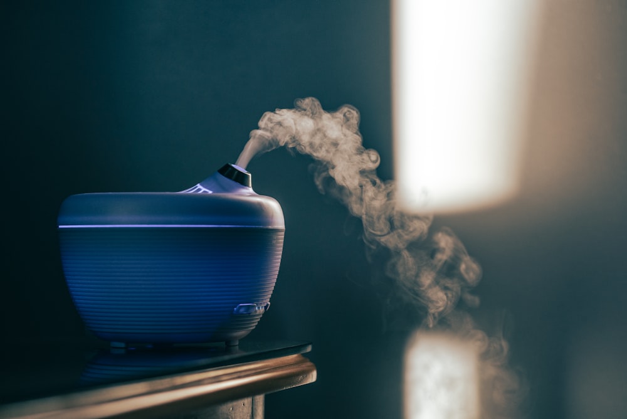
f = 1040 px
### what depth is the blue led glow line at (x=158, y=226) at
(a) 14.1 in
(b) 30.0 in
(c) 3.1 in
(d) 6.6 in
b

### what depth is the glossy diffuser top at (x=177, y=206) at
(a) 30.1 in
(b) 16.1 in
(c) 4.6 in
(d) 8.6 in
a

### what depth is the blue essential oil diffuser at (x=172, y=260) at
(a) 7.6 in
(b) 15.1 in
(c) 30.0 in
c

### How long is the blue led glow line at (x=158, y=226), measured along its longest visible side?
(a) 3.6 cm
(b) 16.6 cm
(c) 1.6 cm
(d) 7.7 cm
b

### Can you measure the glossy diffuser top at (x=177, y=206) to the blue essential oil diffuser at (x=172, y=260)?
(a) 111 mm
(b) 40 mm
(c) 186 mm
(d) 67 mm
b

